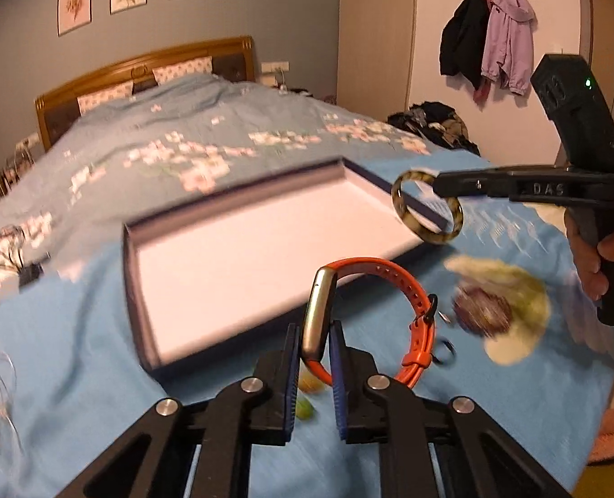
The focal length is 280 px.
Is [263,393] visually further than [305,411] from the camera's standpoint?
No

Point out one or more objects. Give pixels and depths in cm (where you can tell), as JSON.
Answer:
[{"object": "small dark ring", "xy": [443, 353]}, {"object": "orange-strapped watch", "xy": [408, 291], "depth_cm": 13.3}, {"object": "shallow dark-blue box", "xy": [143, 293], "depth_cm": 22.1}, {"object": "bangle", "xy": [427, 234]}]

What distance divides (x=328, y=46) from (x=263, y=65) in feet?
2.180

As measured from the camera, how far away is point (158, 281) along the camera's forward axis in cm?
23.2

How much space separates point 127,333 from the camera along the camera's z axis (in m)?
0.186

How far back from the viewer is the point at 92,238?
0.372m

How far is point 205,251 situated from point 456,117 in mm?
1788

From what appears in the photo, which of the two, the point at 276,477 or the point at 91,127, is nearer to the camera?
the point at 276,477

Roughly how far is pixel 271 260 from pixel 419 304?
155mm

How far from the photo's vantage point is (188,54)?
61.67 inches

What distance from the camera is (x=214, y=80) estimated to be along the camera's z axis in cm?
156.4

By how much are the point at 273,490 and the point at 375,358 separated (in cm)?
11.3

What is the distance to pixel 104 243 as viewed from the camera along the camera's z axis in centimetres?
36.9

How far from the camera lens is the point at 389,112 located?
199.5 cm

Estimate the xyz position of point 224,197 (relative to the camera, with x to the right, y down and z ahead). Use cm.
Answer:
(-9.6, -6.0, 31.1)

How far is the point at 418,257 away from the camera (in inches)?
9.93

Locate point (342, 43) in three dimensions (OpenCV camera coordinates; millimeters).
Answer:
(321, -1924, 2065)

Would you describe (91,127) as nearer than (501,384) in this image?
No
